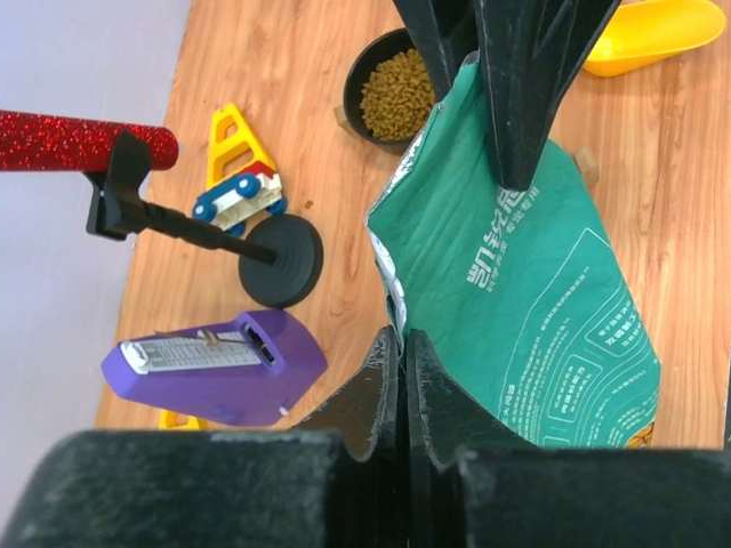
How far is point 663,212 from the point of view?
41.3cm

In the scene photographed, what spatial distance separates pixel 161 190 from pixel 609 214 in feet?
1.874

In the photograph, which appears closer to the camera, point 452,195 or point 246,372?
point 452,195

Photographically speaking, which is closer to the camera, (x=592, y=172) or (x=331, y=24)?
(x=592, y=172)

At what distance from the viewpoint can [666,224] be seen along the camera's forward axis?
41.0 cm

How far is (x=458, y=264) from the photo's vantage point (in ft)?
0.498

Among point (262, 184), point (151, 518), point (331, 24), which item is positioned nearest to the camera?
point (151, 518)

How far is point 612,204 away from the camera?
0.433 meters

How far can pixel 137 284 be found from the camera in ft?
2.264

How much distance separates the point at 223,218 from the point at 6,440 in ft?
1.152

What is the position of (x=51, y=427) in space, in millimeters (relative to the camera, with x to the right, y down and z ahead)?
(-383, 189, 635)

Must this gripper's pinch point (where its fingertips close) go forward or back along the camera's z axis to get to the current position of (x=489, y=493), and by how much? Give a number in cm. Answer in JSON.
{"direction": "back", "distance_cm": 11.7}

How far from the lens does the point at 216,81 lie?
2.272 ft

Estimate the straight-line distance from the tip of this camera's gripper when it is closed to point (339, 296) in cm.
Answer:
39.9

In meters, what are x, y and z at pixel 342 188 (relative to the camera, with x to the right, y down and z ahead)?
(-0.025, -0.097, 0.569)

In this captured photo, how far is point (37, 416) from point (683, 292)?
713mm

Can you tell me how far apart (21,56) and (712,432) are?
77.1 centimetres

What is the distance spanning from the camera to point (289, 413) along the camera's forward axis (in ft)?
1.797

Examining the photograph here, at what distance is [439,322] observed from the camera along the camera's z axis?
0.153 meters

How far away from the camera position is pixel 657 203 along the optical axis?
16.37 inches

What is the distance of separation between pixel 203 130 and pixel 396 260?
62.2 cm

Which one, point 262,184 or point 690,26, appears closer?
point 690,26

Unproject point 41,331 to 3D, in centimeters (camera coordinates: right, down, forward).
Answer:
(-38.1, 6.8, 61.4)

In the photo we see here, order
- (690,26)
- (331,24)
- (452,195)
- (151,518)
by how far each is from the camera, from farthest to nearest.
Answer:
1. (331,24)
2. (690,26)
3. (452,195)
4. (151,518)

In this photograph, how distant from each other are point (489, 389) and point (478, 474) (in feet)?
0.496

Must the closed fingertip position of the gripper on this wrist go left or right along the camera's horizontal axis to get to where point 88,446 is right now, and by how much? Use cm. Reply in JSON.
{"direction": "left", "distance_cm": 3.1}

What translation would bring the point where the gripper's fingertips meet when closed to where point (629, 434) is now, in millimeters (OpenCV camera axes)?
(127, 66, 98)
